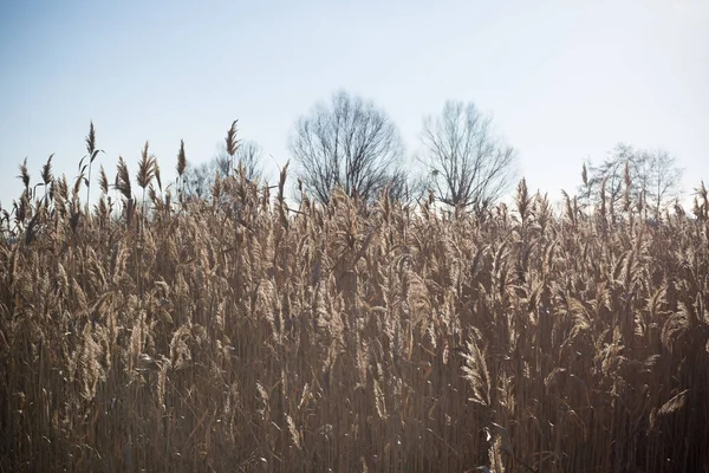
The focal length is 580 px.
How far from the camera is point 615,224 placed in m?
5.73

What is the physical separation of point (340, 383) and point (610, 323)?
5.88 ft

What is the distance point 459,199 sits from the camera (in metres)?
6.43

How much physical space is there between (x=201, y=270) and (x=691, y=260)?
10.2ft

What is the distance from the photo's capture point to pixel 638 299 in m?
3.65

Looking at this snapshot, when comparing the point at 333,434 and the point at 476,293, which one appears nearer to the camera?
the point at 333,434

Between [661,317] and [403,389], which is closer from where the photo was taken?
[403,389]

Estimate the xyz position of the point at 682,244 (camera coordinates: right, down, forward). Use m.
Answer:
(2.81, 0.07, 4.95)

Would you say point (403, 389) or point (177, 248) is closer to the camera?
point (403, 389)

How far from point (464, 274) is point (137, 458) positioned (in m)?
1.76

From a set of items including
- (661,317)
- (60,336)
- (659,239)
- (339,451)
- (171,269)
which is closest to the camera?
(339,451)

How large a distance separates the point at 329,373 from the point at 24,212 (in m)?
3.52

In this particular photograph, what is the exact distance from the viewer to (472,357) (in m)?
1.99

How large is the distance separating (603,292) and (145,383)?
241cm

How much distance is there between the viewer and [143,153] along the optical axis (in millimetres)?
4293

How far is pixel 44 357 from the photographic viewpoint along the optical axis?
3180 millimetres

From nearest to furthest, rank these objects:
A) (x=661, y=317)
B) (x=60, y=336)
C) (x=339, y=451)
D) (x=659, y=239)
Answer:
1. (x=339, y=451)
2. (x=60, y=336)
3. (x=661, y=317)
4. (x=659, y=239)

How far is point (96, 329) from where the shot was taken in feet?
8.80

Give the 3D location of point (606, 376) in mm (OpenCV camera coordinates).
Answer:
(1262, 700, 2883)

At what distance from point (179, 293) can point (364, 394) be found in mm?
1467

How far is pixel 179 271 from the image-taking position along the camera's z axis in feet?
12.3

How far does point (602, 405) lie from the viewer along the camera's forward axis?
278 centimetres

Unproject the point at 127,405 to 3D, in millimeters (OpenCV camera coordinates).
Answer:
(-1063, 787, 2693)
